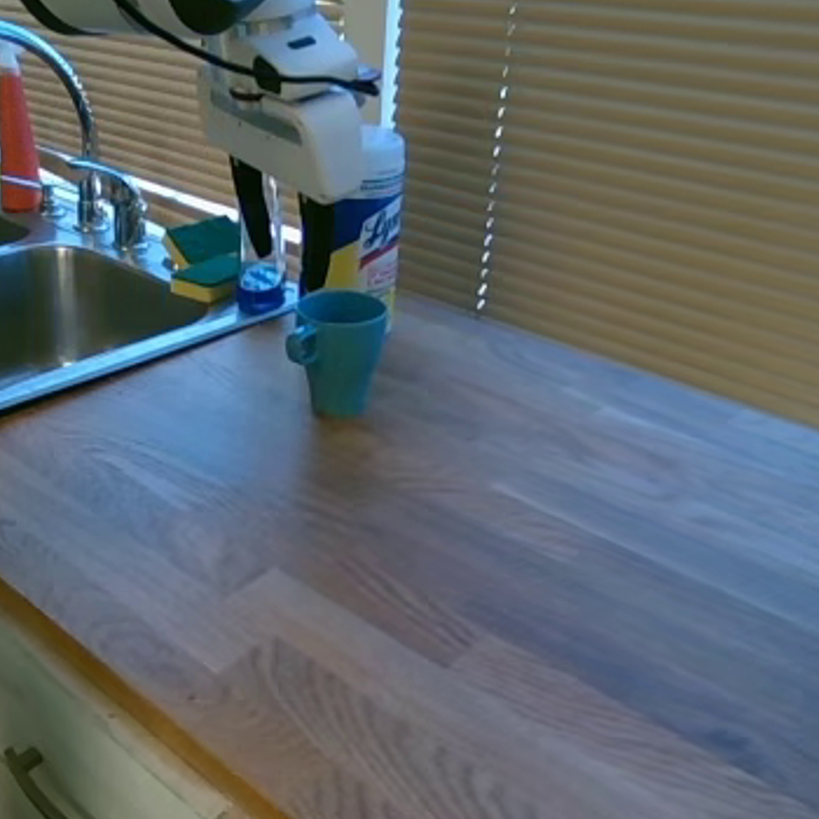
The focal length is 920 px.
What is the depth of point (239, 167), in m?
0.800
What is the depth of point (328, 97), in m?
0.655
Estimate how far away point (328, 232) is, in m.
0.753
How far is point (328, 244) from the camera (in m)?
0.762
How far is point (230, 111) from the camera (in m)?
0.756
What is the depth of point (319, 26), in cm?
66.7
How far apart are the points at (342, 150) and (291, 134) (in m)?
0.049
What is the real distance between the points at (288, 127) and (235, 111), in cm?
8.3
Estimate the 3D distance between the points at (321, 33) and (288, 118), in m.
0.061
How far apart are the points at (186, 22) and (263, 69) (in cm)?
8.7
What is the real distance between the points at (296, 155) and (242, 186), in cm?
12.7
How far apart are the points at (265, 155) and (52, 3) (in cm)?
19.4
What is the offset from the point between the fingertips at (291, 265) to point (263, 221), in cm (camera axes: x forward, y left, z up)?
0.8, 2.5, 4.2
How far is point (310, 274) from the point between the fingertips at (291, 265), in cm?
5.3
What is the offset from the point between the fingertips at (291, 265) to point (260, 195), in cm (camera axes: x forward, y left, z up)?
-0.7, 2.7, 6.1
